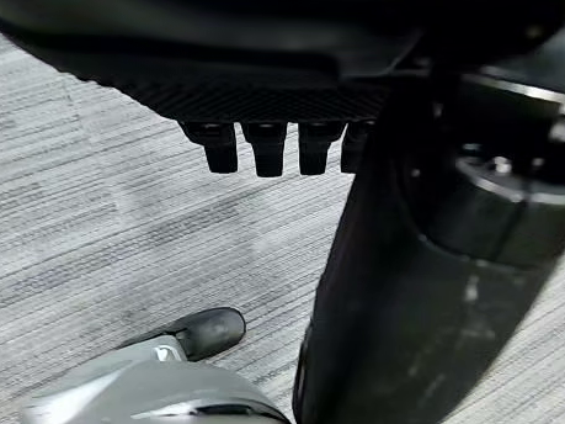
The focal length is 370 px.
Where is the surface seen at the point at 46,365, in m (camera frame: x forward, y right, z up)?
(0.534, -0.335, -0.219)

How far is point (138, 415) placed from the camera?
2.89 inches

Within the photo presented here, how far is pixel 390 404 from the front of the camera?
2.50 inches

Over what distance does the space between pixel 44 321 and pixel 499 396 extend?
745mm

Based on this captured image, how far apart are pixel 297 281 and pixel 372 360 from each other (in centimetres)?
55.2

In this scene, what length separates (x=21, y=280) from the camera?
21.79 inches

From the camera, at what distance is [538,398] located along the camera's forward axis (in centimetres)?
63.3

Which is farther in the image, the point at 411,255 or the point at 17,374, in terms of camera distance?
the point at 17,374

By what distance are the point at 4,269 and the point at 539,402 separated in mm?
901

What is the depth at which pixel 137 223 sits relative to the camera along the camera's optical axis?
0.590 meters

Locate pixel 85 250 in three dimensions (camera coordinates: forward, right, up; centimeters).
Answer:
(57.3, -29.6, -6.0)

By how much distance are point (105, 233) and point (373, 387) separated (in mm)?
592

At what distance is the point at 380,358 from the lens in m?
0.059

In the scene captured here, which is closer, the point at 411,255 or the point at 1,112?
the point at 411,255

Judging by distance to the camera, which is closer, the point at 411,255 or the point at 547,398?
the point at 411,255

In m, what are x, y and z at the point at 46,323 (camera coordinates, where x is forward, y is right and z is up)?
(0.546, -0.340, -0.162)

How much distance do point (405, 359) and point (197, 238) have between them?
0.561 meters

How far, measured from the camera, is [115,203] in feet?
1.943

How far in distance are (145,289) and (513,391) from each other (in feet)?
2.133

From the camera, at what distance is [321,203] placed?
2.113 feet

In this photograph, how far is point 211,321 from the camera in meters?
0.556
